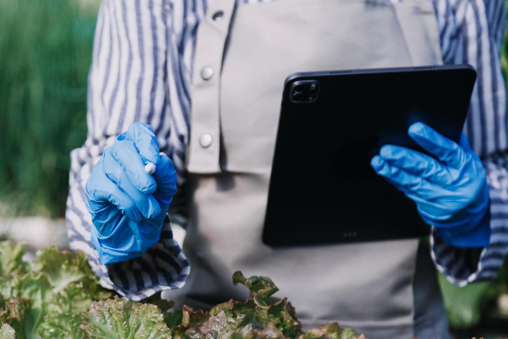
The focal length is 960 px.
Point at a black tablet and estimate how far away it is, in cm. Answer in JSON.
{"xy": [347, 147], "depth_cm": 103.2}
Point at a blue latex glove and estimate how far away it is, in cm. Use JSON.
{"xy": [129, 195], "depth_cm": 90.2}
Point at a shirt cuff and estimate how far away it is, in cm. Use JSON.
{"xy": [144, 269], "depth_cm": 101.0}
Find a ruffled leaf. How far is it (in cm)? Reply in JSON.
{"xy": [124, 326], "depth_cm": 76.5}
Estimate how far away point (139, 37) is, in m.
1.041
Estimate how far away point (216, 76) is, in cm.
104.8
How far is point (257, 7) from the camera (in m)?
1.059
